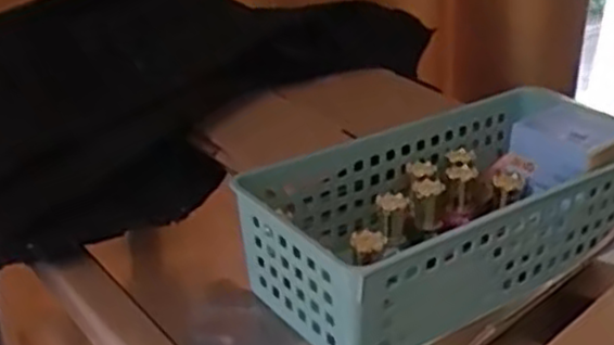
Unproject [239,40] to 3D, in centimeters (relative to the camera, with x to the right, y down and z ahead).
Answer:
(-6.1, -11.9, 73.6)

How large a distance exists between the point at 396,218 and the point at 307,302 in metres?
0.093

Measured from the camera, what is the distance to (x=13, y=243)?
0.611 m

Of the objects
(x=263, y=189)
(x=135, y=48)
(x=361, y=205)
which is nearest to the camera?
(x=263, y=189)

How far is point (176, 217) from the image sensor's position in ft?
2.118

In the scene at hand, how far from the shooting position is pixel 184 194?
0.646 m

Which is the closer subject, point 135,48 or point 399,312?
point 399,312

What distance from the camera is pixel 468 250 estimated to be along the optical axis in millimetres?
480

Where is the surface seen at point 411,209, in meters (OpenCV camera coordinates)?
(0.071, 0.025, 0.548)

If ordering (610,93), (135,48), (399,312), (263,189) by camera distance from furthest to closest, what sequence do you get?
(610,93) → (135,48) → (263,189) → (399,312)

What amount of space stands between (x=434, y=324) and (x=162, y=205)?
254mm

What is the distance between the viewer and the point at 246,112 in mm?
711

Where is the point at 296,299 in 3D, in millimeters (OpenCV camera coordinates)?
(-6, 79, 503)

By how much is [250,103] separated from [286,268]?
0.261 meters

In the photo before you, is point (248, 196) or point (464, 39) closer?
point (248, 196)

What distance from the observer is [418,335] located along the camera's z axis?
49.1 centimetres

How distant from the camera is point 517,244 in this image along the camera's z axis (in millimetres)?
510

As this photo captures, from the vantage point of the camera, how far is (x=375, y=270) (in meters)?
0.433

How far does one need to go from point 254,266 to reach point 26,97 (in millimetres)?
364

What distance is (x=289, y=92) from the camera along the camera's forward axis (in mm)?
749

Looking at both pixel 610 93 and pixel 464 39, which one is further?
pixel 610 93

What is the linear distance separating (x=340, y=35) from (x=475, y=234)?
0.365 meters

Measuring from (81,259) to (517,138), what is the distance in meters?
0.336
